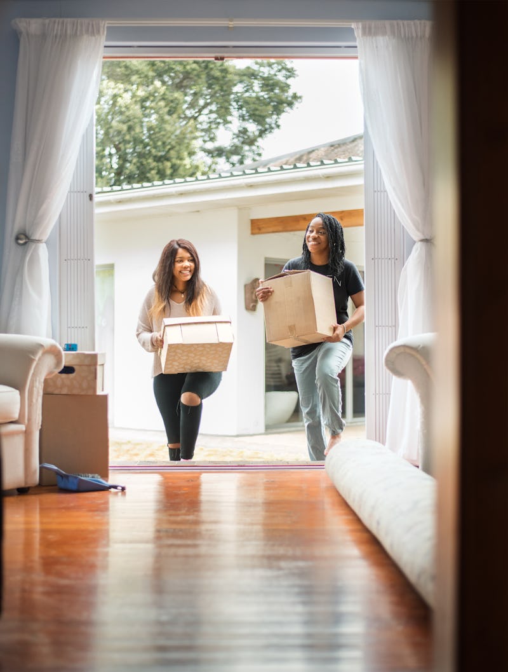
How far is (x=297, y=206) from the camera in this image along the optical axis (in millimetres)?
6996

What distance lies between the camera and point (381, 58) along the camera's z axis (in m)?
4.05

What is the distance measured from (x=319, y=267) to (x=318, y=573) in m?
2.42

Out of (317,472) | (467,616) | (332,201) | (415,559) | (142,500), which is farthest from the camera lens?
(332,201)

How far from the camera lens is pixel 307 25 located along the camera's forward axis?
407 cm

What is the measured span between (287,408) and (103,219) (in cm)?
278

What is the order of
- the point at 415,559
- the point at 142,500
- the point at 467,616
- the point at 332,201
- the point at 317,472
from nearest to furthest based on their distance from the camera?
1. the point at 467,616
2. the point at 415,559
3. the point at 142,500
4. the point at 317,472
5. the point at 332,201

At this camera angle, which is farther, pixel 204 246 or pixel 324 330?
pixel 204 246

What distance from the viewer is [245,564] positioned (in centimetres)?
200

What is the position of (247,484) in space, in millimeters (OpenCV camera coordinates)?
(-31, 684, 3328)

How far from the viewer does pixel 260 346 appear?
7195 millimetres

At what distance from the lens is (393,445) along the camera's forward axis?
3945 millimetres

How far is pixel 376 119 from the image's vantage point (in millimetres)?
4086

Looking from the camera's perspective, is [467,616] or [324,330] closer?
[467,616]

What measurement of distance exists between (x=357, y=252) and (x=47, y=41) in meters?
4.52

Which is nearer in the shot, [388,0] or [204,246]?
[388,0]

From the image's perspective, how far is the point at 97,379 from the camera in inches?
138

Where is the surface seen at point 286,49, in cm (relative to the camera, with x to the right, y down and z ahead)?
(19, -166, 419)

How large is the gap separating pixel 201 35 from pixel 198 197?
2.73 m

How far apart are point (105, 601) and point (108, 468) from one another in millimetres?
1797

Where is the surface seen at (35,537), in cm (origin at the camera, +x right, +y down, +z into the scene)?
(-71, 65, 233)

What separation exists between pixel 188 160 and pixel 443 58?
1034 centimetres

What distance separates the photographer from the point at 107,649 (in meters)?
1.40
